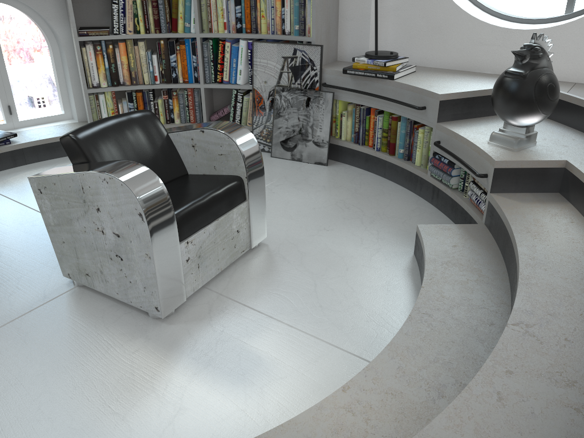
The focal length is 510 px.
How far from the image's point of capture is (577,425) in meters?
1.26

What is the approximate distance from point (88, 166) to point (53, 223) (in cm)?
36

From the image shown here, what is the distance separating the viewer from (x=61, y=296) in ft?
7.69

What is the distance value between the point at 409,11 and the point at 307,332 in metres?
2.61

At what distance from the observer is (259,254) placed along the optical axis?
2680mm

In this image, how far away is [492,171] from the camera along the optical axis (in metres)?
2.49

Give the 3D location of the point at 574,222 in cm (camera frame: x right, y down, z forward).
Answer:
(125, 8, 224)

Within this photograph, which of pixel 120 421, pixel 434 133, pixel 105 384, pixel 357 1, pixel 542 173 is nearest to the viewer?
pixel 120 421

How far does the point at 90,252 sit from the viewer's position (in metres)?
2.23

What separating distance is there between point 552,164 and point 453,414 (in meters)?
1.63

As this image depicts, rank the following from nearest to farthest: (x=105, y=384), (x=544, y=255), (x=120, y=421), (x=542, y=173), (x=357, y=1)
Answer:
(x=120, y=421) < (x=105, y=384) < (x=544, y=255) < (x=542, y=173) < (x=357, y=1)

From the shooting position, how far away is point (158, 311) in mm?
2131

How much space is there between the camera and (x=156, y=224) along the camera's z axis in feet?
6.53

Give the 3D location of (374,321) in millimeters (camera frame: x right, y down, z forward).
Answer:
(353, 506, 2168)

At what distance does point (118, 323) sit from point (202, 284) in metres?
0.40

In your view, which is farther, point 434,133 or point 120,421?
point 434,133

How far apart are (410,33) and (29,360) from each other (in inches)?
125

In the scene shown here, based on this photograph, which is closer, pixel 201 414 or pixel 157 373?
pixel 201 414

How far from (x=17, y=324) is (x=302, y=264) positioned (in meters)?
1.31

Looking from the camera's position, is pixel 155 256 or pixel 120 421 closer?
pixel 120 421

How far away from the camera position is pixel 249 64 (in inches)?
157

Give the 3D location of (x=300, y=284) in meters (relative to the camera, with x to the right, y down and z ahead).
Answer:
(0.04, 0.39, 2.42)

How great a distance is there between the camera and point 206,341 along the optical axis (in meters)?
2.06
